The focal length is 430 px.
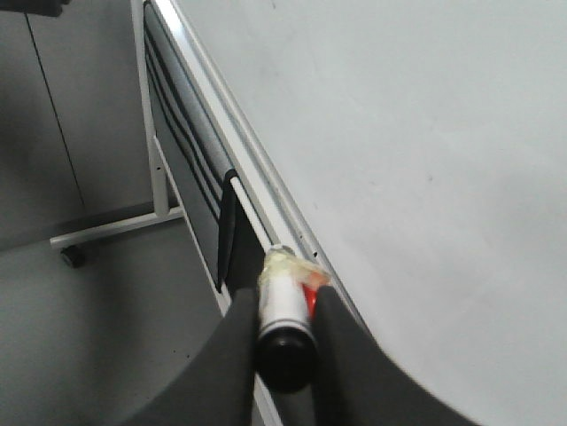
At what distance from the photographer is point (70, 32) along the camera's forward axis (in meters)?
0.757

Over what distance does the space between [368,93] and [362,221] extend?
77 mm

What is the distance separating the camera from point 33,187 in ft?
3.285

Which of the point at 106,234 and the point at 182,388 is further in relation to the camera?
the point at 106,234

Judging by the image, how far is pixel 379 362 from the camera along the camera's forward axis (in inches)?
3.03

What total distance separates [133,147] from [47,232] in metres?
0.365

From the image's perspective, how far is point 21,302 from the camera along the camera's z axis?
1111 millimetres

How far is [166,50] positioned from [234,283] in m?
0.361

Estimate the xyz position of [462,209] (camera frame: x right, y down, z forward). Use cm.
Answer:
(7.6, 0.2, 19.0)

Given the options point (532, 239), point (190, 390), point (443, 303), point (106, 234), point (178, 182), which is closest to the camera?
point (190, 390)

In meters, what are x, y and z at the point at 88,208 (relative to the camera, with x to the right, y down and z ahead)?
(-0.517, 0.011, 1.135)

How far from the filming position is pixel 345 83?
247 millimetres

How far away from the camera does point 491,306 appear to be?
0.619 ft

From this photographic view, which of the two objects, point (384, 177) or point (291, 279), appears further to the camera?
point (384, 177)

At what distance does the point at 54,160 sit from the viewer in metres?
0.961

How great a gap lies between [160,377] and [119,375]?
95mm

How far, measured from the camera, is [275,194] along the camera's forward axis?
1.230 feet

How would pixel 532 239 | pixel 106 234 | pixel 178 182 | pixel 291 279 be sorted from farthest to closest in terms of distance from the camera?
pixel 106 234
pixel 178 182
pixel 532 239
pixel 291 279

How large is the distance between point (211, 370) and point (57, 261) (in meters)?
1.288

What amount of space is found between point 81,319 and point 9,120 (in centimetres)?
52.3

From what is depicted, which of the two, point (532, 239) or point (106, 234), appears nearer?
point (532, 239)

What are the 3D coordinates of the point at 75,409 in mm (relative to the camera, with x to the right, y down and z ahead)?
(-465, 452, 964)

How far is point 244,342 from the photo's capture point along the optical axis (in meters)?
0.084
